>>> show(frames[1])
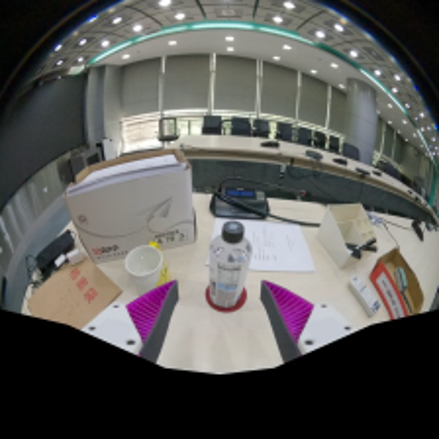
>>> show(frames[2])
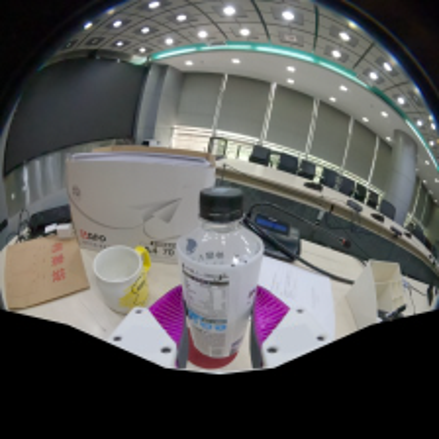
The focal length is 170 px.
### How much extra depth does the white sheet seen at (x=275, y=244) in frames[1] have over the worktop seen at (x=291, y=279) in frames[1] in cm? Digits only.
10.2

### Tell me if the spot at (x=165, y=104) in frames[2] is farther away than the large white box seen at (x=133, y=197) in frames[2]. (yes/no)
Yes

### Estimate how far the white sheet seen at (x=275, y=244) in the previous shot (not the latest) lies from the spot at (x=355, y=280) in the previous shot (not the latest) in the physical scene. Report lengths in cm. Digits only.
28.1

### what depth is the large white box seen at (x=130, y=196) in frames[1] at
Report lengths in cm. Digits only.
32.5

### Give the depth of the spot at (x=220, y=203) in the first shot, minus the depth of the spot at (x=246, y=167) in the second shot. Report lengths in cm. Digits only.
-121.3

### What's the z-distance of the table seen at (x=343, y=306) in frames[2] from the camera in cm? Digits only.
29.5

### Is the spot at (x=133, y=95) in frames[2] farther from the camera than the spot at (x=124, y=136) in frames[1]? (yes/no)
No

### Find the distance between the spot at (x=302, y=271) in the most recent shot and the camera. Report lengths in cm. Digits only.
40.9

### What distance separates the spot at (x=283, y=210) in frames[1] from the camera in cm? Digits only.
64.6

